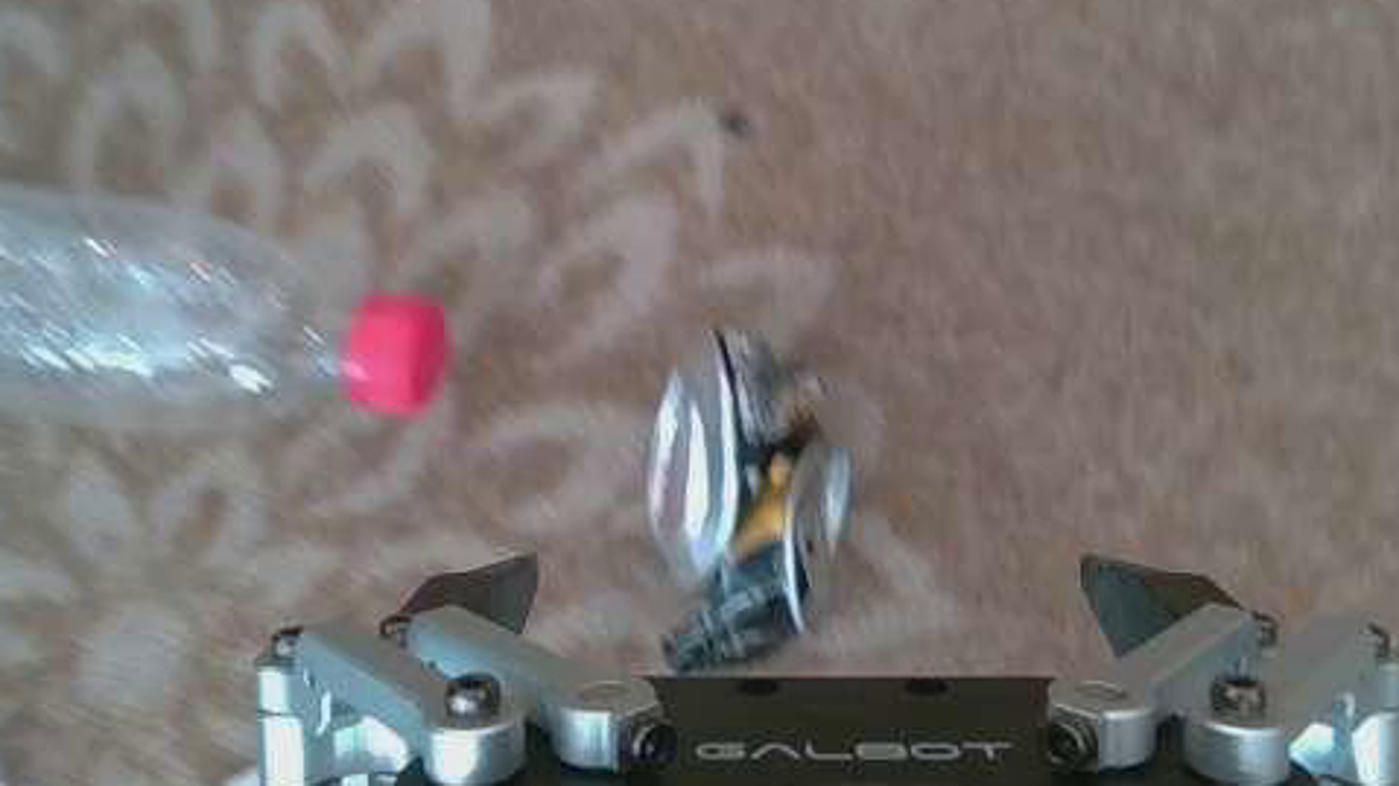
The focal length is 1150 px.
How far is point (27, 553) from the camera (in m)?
0.329
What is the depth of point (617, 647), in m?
0.317
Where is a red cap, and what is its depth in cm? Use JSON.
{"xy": [392, 352], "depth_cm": 29.9}
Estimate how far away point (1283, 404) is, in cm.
33.6
